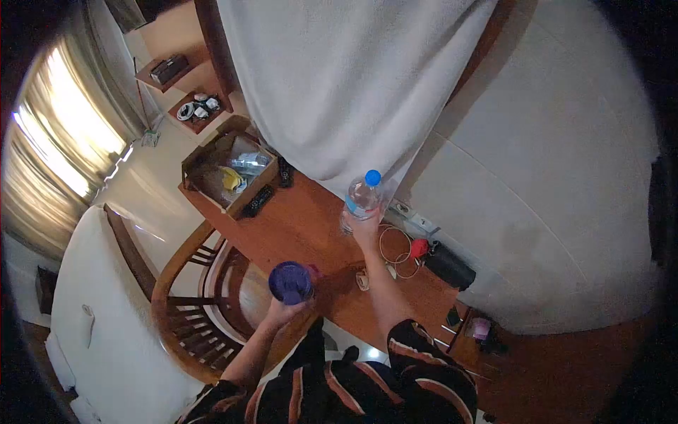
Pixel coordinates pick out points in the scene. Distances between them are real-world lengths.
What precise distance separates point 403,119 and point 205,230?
78.9 centimetres

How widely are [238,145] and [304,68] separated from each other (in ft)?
1.619

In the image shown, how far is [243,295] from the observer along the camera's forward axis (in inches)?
37.03

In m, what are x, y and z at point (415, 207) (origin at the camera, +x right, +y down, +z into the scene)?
(0.245, -0.012, 0.629)

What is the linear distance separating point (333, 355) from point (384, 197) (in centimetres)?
110.9

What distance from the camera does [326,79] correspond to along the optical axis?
1.169 feet

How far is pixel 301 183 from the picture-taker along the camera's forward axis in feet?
2.554

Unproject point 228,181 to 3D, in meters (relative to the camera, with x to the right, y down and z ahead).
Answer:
(-0.402, -0.116, 0.749)

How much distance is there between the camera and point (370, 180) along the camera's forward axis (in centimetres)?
44.1

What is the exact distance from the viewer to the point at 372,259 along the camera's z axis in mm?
543

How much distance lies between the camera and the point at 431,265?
67.2 cm

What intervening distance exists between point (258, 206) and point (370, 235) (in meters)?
0.427

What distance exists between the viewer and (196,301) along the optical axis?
76.0 cm

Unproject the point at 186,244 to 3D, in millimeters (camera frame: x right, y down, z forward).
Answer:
(-542, 122, 653)

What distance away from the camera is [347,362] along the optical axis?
1152 millimetres

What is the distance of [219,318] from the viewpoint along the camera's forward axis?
0.838 m
